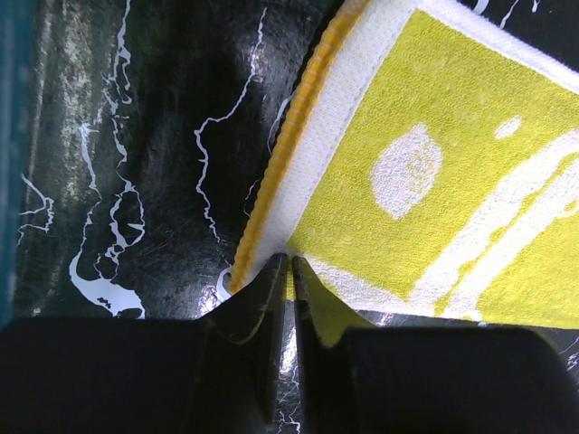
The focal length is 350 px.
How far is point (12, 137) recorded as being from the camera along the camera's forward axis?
10.1 centimetres

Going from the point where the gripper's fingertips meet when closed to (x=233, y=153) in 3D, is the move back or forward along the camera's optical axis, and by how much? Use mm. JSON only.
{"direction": "back", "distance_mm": 28}

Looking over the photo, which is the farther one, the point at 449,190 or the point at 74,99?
the point at 449,190

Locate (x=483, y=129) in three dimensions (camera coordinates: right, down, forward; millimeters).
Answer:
(76, -36, 138)

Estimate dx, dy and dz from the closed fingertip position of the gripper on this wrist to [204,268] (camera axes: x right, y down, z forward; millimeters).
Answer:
(-33, 0, -5)

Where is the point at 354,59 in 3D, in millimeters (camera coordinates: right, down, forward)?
(20, -52, 113)

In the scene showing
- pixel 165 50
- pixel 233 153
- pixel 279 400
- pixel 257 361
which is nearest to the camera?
pixel 257 361

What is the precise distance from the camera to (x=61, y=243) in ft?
0.401

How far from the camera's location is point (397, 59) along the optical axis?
11.7cm

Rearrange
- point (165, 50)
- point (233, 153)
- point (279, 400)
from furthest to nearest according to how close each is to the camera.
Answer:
point (279, 400), point (233, 153), point (165, 50)

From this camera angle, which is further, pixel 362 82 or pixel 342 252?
pixel 342 252

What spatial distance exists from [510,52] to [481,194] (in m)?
0.058

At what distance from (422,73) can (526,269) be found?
13.6cm

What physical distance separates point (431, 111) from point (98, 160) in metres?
0.116

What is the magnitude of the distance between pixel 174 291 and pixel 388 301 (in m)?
0.103

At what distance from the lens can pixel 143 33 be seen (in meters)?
0.096

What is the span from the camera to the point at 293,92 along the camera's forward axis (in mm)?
115

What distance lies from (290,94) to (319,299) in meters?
0.066

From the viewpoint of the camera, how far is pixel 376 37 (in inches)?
4.38

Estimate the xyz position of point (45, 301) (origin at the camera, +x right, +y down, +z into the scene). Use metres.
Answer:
(-0.094, 0.031, 0.133)

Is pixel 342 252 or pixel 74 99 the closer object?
pixel 74 99

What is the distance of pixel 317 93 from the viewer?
0.379ft

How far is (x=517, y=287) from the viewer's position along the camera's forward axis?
201 millimetres

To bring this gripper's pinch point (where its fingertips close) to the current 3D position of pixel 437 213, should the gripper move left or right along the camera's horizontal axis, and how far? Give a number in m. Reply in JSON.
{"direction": "right", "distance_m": 0.066}

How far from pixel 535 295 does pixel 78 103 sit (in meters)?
0.248

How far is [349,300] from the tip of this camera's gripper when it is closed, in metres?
0.041

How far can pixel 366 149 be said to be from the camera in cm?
13.2
